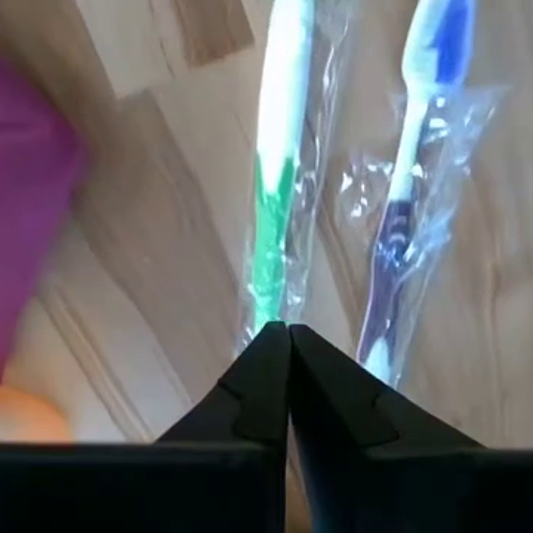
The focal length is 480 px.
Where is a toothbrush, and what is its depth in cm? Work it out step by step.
Position in the image: (282, 105)
Edge pixels: (255, 163), (298, 168)
Span in the image = √((298 - 255)² + (168 - 163)²) = 43 px
True span ≈ 1.4 cm
Depth = focal length × true span / span in the image = 480 × 1.4 / 43 = 15.6 cm
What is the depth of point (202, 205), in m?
0.163
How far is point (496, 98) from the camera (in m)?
0.154
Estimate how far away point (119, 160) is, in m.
0.156
